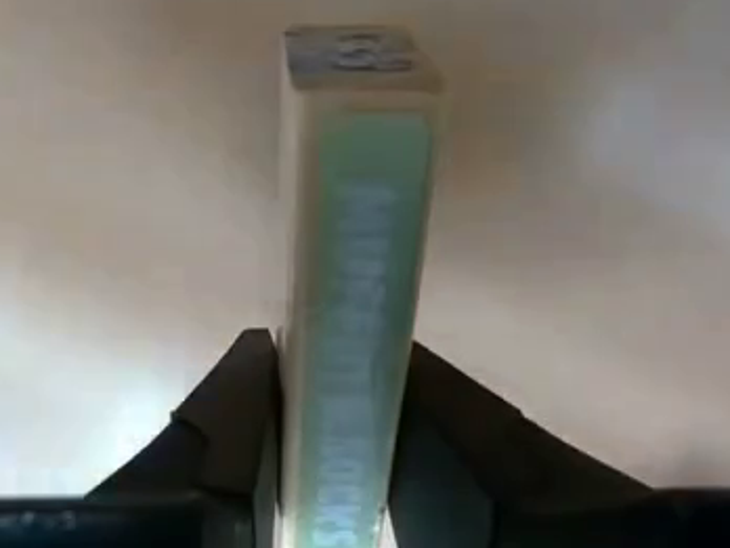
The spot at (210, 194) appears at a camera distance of 11 centimetres.
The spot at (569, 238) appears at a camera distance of 12 centimetres.
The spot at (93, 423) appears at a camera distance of 15 centimetres.
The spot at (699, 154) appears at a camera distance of 11 centimetres.
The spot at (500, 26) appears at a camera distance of 10 centimetres.
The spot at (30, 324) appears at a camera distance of 14 centimetres.
